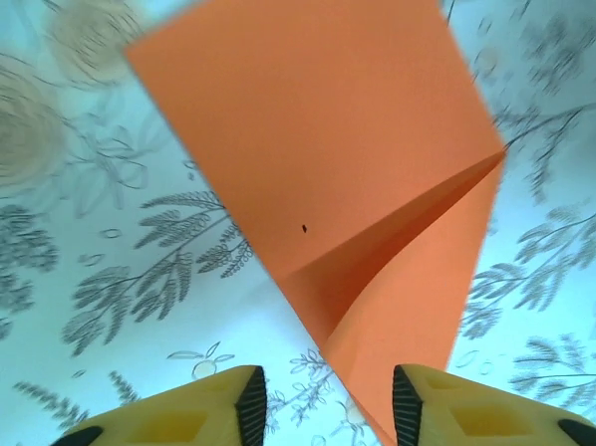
lateral delta fingertips to the part-folded orange paper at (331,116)
Report lengths in centimeters.
I'd say 0.1 centimetres right.

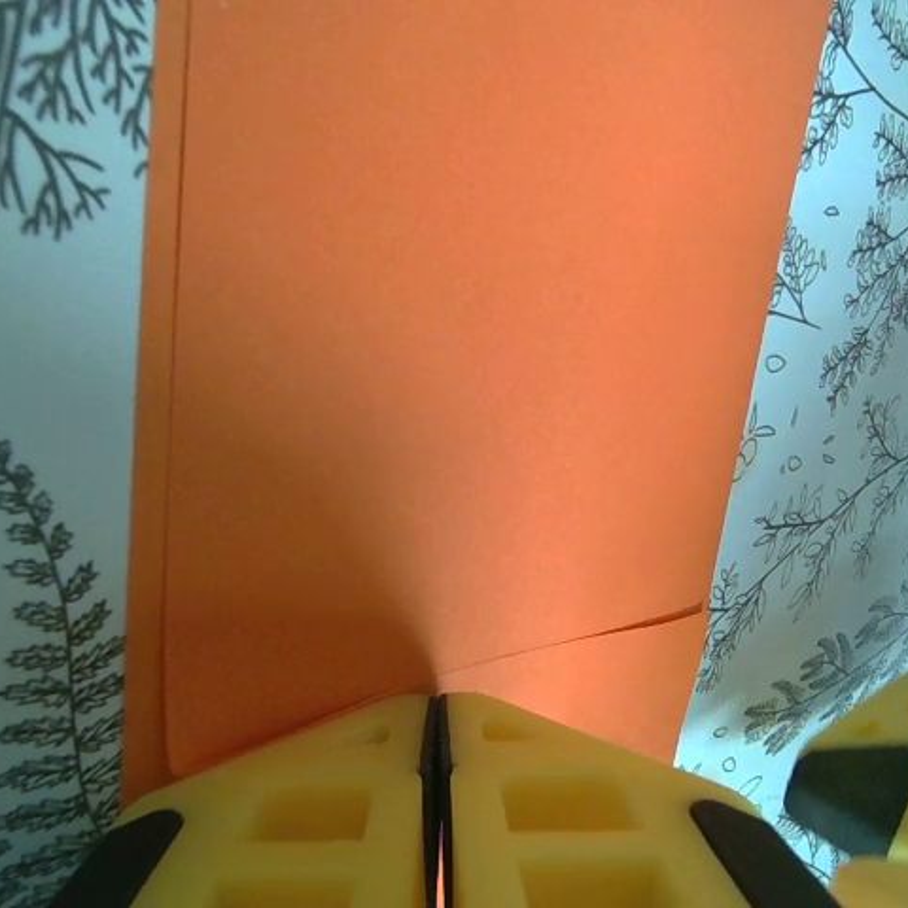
lateral delta fingertips to the part-folded orange paper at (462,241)
Report lengths in centimeters.
I'd say 0.3 centimetres right.

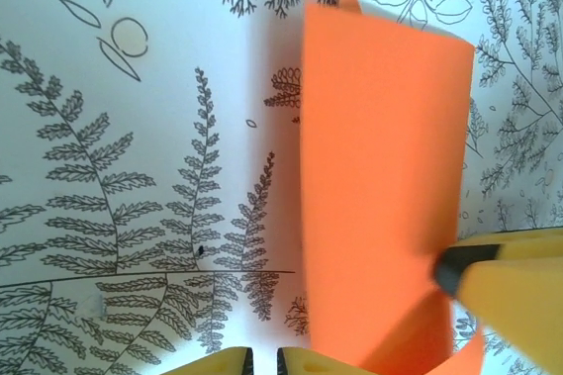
lateral delta fingertips to the part-folded orange paper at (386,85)
Report lengths in centimeters.
I'd say 3.6 centimetres right.

